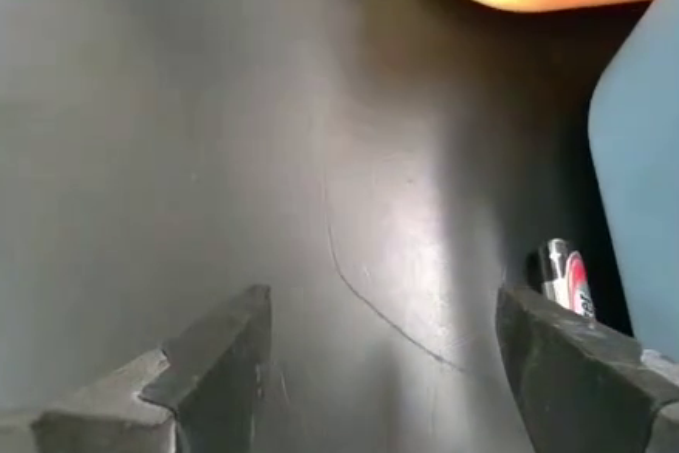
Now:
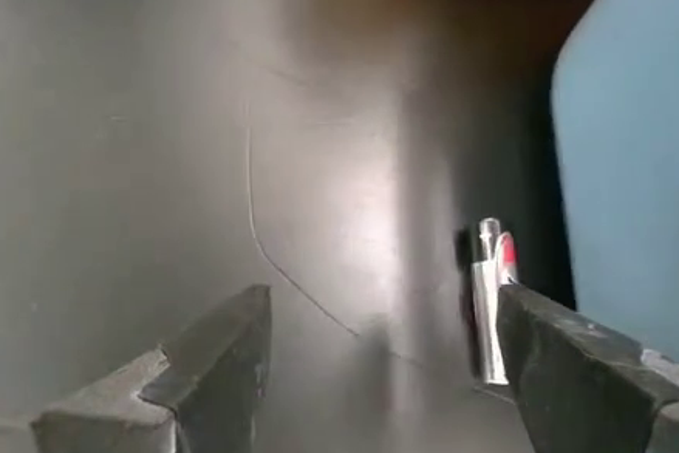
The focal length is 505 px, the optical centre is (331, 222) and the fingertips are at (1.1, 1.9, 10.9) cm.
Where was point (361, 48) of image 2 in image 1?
[416, 91]
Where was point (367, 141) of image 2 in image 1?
[428, 173]
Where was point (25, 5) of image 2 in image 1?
[116, 73]
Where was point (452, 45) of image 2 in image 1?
[501, 86]
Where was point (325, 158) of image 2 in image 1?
[391, 189]
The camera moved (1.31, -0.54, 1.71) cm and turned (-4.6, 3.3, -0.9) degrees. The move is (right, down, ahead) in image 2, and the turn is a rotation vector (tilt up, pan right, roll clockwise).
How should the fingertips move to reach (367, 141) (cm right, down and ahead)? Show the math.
Match in image 1: (428, 173)
Lens distortion: small
Corrected for the turn = (428, 173) rotated by (4.6, -3.3, 0.9) degrees = (400, 134)
Shift in x = 400 − 367 = 33 px
Pixels from centre = 400 − 331 = 69 px
Depth = (focal length × move right − pixels from centre × move ahead) ÷ shift = (505 × 1.31 − 69 × 1.71) ÷ 33 = (661.55 − 117.99) ÷ 33 = 543.56 ÷ 33 = 16.5 cm
Right of the camera = (x − centre x) × depth ÷ focal length = (367 − 331) × 16.5 ÷ 505 = 1.2 cm
Down from the camera = (y − centre y) × depth ÷ focal length = (141 − 222) × 16.5 ÷ 505 = -2.6 cm
From the fingertips = (right, down, depth) − fingertips = (1.2, -2.6, 16.5) − (1.1, 1.9, 10.9) = (0.1, -4.5, 5.6) cm
Would the fingertips close on that exact spot? no
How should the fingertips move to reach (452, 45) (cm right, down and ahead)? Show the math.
Match in image 1: (501, 86)
Lens distortion: small
Corrected for the turn = (501, 86) rotated by (4.6, -3.3, 0.9) degrees = (475, 47)
Shift in x = 475 − 452 = 23 px
Pixels from centre = 475 − 331 = 144 px
Depth = (focal length × move right − pixels from centre × move ahead) ÷ shift = (505 × 1.31 − 144 × 1.71) ÷ 23 = (661.55 − 246.24) ÷ 23 = 415.31 ÷ 23 = 18.1 cm
Right of the camera = (x − centre x) × depth ÷ focal length = (452 − 331) × 18.1 ÷ 505 = 4.3 cm
Down from the camera = (y − centre y) × depth ÷ focal length = (45 − 222) × 18.1 ÷ 505 = -6.3 cm
From the fingertips = (right, down, depth) − fingertips = (4.3, -6.3, 18.1) − (1.1, 1.9, 10.9) = (3.2, -8.2, 7.2) cm
Would the fingertips close on that exact spot? no
